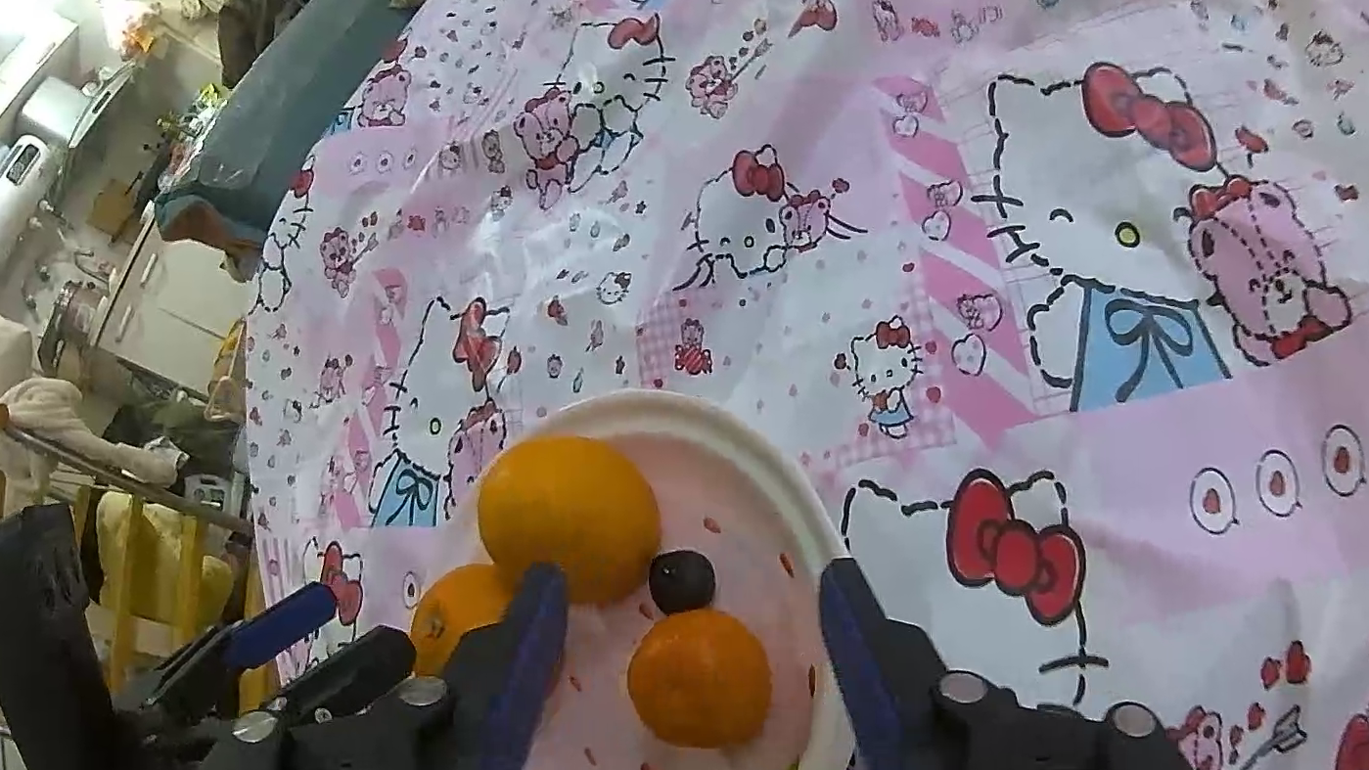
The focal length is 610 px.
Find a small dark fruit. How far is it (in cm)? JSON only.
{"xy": [680, 576], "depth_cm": 19.4}
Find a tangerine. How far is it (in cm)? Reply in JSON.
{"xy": [697, 674], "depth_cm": 16.0}
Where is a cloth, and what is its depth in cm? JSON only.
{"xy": [996, 60], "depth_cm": 19.1}
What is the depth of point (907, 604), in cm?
15.6
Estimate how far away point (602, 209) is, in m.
0.28
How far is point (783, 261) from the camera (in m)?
0.22
